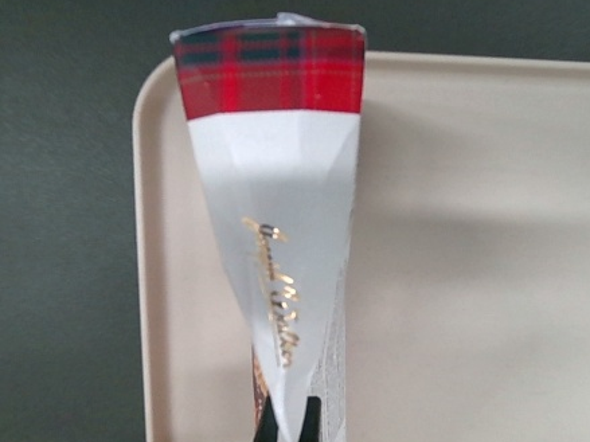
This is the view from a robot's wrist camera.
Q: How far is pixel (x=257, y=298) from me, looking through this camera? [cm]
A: 12.6 centimetres
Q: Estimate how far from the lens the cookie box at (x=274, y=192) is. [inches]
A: 5.0 inches
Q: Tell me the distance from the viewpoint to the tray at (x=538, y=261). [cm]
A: 25.6 centimetres
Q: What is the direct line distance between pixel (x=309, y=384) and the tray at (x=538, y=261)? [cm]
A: 17.6 centimetres
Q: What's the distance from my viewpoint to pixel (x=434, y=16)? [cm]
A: 24.5 centimetres
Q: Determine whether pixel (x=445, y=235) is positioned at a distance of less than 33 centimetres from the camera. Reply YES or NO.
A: YES
